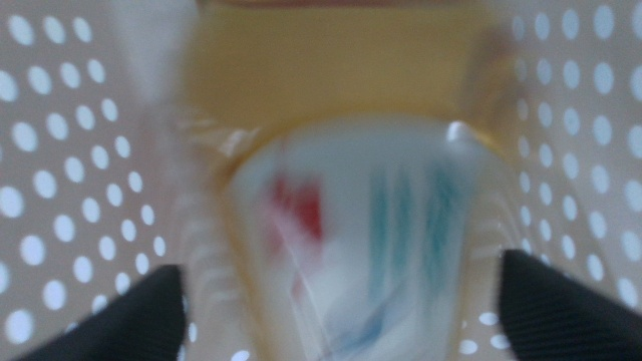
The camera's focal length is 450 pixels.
Sideways distance, fingertips to the dustbin at column 60, row 150? Round it.
left: 11 centimetres
Along the line the hand is pointing, how far ahead of the fingertips does the dustbin at column 60, row 150 lie? Round it.
approximately 7 centimetres
Up or down, in the image from the gripper's camera, to point the fingers at the dustbin at column 60, row 150?
up
